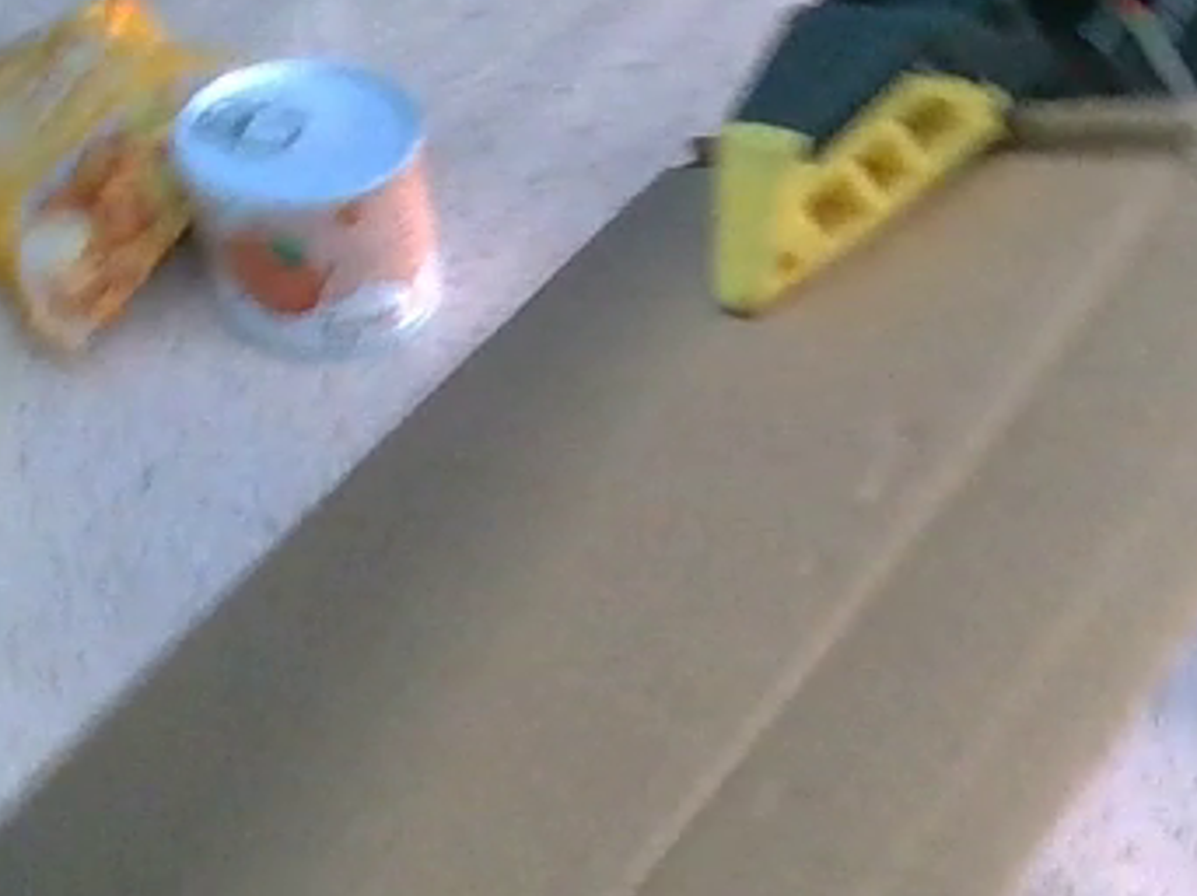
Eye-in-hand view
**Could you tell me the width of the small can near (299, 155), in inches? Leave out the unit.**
2.8

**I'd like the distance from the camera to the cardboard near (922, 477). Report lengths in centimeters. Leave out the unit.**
20.8

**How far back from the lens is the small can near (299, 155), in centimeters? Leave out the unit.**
41.5

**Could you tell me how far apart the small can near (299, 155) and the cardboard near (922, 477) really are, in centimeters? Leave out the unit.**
29.4

